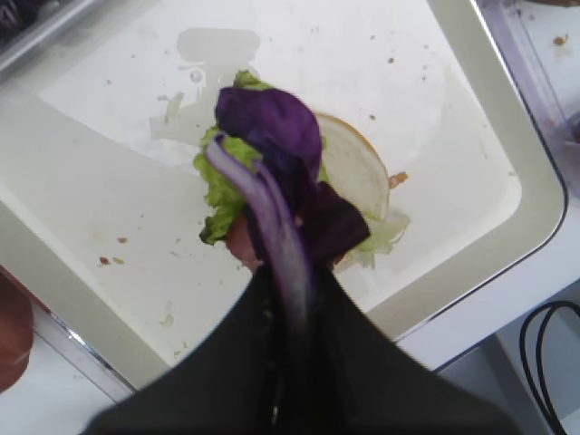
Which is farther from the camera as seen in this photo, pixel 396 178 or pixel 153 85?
pixel 396 178

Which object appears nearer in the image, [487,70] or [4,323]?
[4,323]

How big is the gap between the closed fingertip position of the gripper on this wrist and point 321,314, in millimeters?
31

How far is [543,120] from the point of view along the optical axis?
238 millimetres

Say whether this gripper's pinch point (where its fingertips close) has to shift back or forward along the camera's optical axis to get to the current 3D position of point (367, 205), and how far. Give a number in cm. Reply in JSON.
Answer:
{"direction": "forward", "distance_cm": 11.4}

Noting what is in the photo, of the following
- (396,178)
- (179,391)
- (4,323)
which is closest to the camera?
(179,391)

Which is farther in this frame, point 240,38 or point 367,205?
point 367,205

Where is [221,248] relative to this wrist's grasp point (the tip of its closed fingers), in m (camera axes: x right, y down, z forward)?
(-0.040, 0.001, 0.126)

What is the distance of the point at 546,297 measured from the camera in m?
0.29

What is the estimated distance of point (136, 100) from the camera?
21.7 centimetres

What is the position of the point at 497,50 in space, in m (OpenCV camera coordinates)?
(0.097, -0.069, 0.210)

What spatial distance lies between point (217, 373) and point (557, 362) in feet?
1.40

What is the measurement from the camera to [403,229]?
0.23m

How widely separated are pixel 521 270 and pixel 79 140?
0.875 feet

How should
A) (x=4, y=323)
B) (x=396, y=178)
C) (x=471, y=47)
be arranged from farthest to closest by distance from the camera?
(x=396, y=178) → (x=471, y=47) → (x=4, y=323)

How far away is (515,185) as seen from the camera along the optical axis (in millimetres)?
259

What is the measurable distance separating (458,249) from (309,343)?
7.48 inches

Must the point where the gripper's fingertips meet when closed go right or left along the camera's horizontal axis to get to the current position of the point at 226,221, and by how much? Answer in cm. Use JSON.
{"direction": "left", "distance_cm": 3.2}

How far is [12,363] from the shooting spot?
0.20 m

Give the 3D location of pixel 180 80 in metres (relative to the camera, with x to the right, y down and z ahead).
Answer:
(-0.054, -0.057, 0.216)

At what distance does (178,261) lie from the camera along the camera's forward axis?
24.6 centimetres

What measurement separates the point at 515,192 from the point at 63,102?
0.25 meters

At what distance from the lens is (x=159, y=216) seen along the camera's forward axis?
0.24 metres

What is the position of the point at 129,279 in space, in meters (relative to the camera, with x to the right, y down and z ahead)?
(-0.089, 0.046, 0.245)

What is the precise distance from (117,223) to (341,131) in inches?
4.95

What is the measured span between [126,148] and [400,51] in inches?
5.75

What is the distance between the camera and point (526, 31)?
23.2cm
